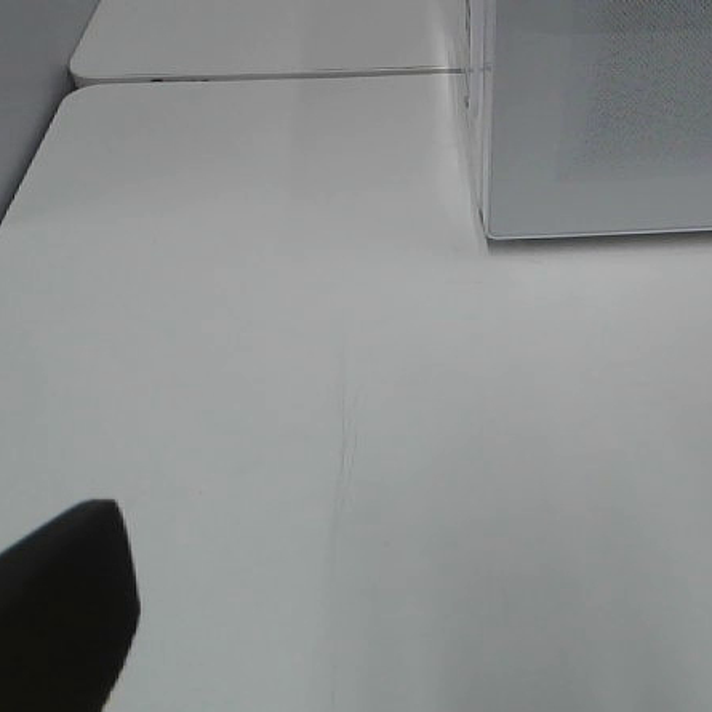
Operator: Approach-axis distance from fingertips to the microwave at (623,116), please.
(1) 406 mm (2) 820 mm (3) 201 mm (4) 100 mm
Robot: (1)
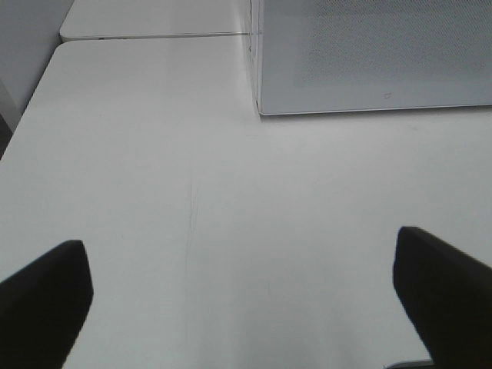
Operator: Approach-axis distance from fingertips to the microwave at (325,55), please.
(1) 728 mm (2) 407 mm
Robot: (2)
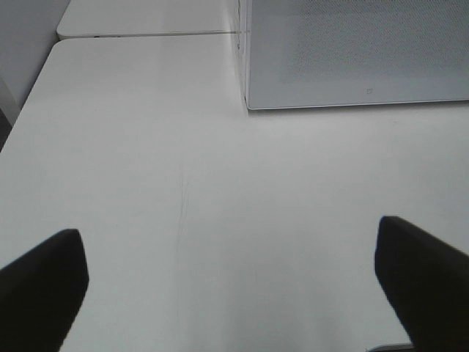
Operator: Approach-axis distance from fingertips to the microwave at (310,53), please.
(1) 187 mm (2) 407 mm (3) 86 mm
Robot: (2)
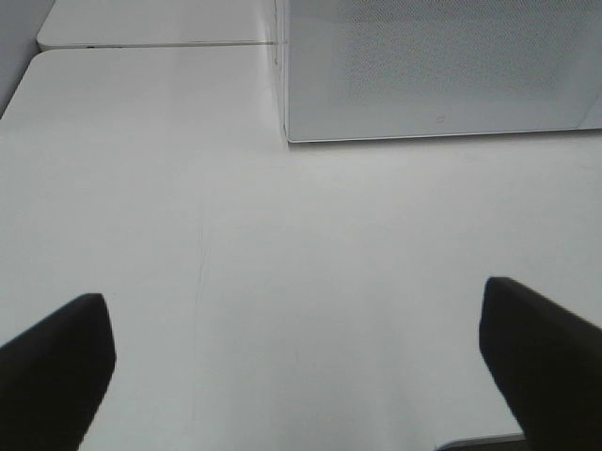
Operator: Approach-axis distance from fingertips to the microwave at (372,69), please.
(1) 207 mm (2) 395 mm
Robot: (2)
